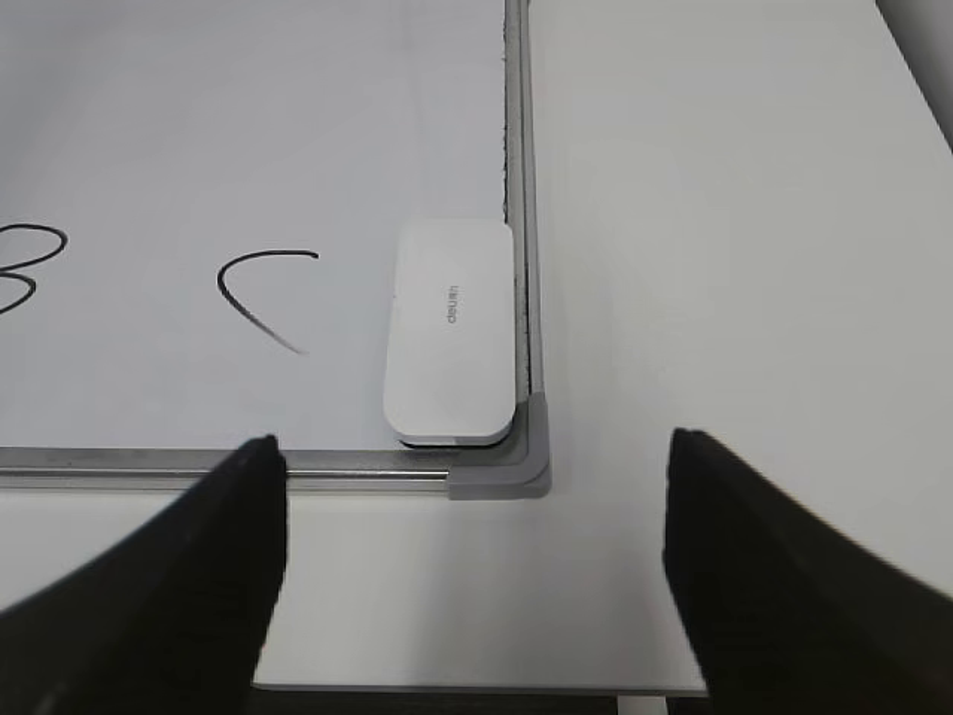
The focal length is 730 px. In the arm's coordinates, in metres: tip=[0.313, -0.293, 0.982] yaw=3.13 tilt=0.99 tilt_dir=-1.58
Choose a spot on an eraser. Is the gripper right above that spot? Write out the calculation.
Eraser: pixel (450, 331)
Spot straight below the gripper: (468, 667)
Error right in the image ≈ -0.008 m
Error up in the image ≈ 0.146 m
Image right, in the arm's axes = (cos(yaw), sin(yaw)) = (cos(3.13), sin(3.13)) = (-1.000, 0.012)
Image up, in the arm's axes = (-sin(yaw), cos(yaw)) = (-0.012, -1.000)
Move = error right × image right + error up × image up = -0.008 × (-1.000, 0.012) + 0.146 × (-0.012, -1.000) = (0.006, -0.146) m
New position = tip + move = (0.313, -0.293) + (0.006, -0.146) = (0.319, -0.439) m
Length of the move = √(0.006² + (-0.146)²) = 0.146 m
Lined up (within 0.02 m)? 0.146 ≥ 0.02, so no
